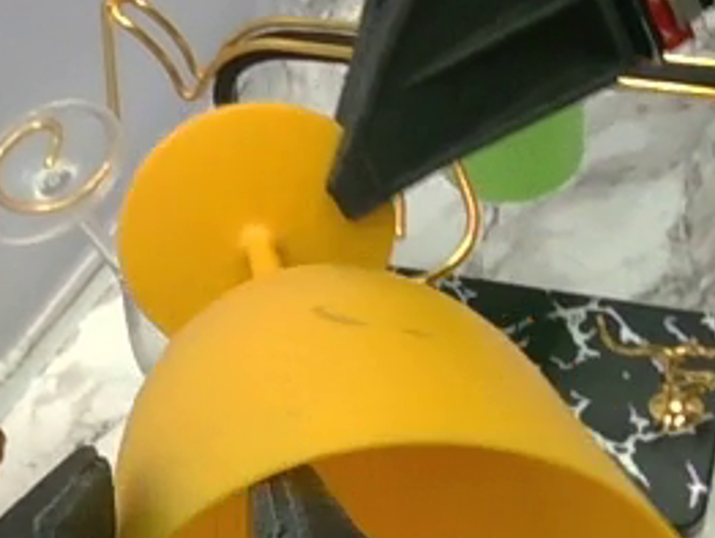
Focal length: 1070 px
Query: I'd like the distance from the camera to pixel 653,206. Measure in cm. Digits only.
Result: 73.8
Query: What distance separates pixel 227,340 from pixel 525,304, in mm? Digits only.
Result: 534
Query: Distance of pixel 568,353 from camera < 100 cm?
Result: Yes.
